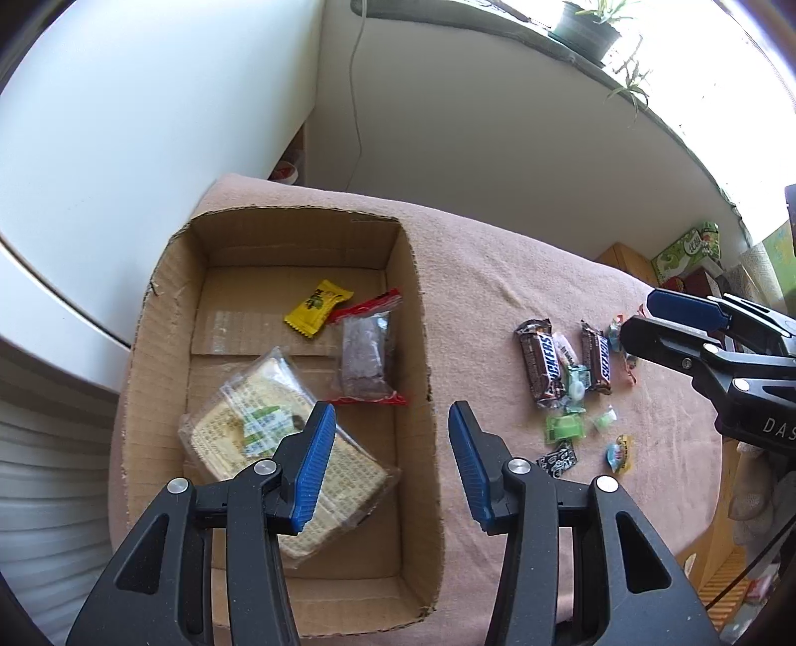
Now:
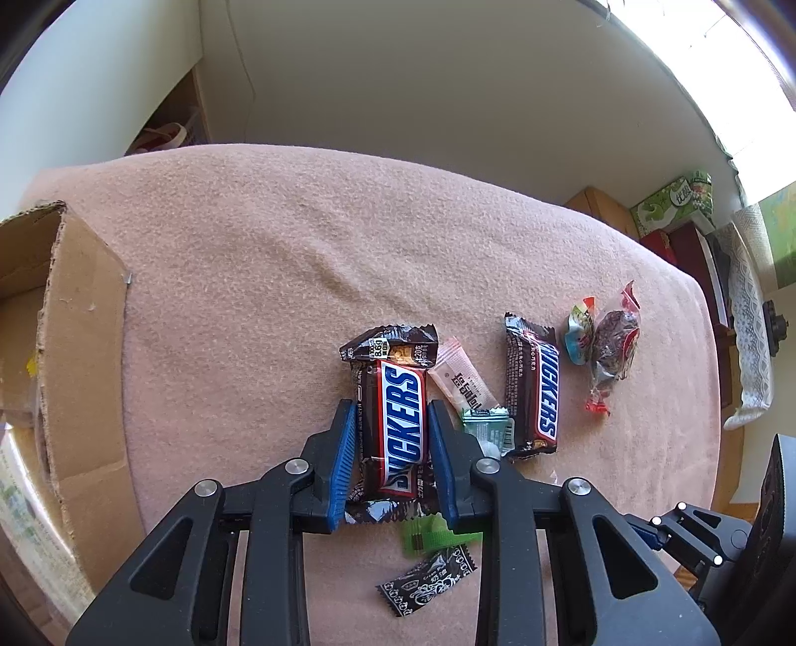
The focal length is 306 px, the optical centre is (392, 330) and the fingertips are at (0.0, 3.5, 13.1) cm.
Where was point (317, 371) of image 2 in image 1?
[505, 339]
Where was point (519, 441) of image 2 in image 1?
[593, 381]
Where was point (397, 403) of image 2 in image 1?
[546, 349]
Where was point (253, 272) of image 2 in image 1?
[471, 287]
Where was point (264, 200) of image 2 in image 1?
[468, 249]
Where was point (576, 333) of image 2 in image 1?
[614, 332]
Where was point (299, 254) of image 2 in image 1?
[491, 281]
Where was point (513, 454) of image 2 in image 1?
[589, 389]
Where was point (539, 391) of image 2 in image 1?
[600, 357]
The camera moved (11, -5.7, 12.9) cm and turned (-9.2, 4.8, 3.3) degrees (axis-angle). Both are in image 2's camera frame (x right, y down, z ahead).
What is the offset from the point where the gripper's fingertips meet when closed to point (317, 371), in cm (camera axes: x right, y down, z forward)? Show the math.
Match in image 1: (505, 339)
Lens distortion: too large to triangulate
Depth by eye ~ 13.0 cm
Right of the camera = (x - centre x) * depth / focal length = (317 - 392) * 13.0 / 306 = -3.2 cm
Down from the camera = (y - centre y) * depth / focal length = (371 - 330) * 13.0 / 306 = 1.7 cm
Offset = (right, down, depth) - fingertips = (-3.2, 1.7, 13.0) - (0.0, 3.5, 13.1) = (-3.2, -1.8, -0.1) cm
Is that point where the fingertips would close? maybe
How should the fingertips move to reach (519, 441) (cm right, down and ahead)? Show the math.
Match in image 1: (593, 381)
Lens distortion: significant, but it mostly cancels in the depth
Corrected for the turn = (593, 381) rotated by (9.2, -4.8, -3.3) degrees = (557, 320)
Disparity in y = 320 - 441 = -121 px
Pixels from centre = 320 - 330 = -10 px
Depth = (focal length * move down - pixels from centre * move ahead) / disparity = (306 * (-5.7) - (-10) * 12.9) / (-121) = (-1744.2 - (-129)) / (-121) = -1615.2 / (-121) = 13.3 cm
Right of the camera ~ 6.2 cm
Down from the camera ~ 5.4 cm
Offset = (right, down, depth) - fingertips = (6.2, 5.4, 13.3) - (0.0, 3.5, 13.1) = (6.2, 1.9, 0.2) cm
Is that point where the fingertips would close? no
